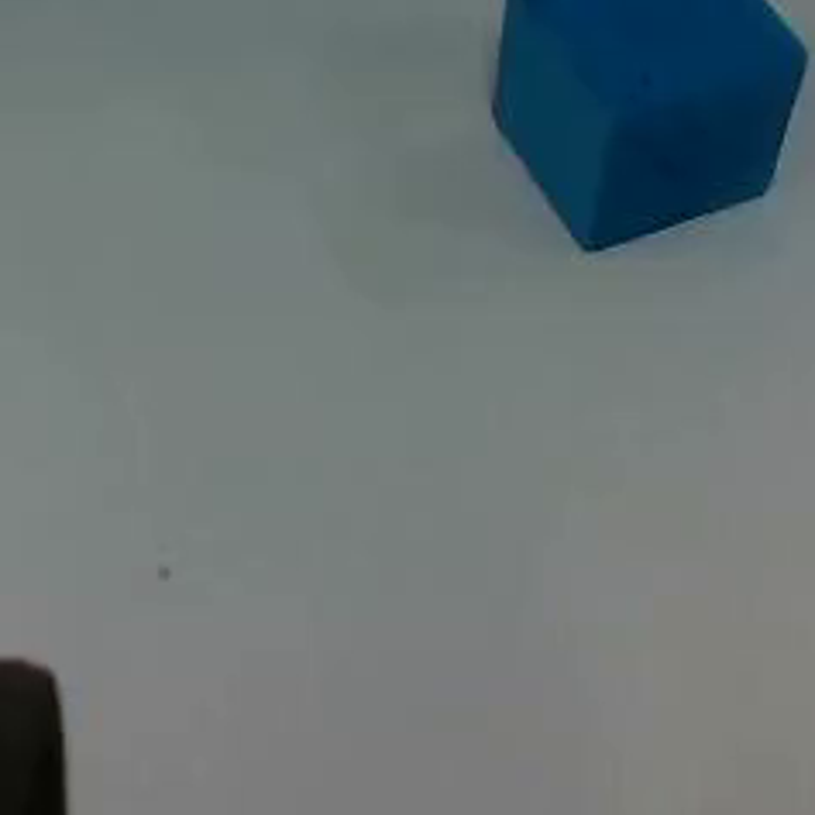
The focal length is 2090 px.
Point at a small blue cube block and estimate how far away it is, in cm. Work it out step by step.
Pixel: (651, 70)
Opposite edges: (503, 130), (793, 33)
Span in the image = √((793 − 503)² + (130 − 33)²) = 306 px
Actual span ≈ 7.4 cm
Depth = focal length × actual span ÷ span in the image = 2090 × 7.4 ÷ 306 = 50.5 cm
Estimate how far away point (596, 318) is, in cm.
48.5
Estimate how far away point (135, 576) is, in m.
0.447
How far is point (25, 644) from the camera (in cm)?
43.8
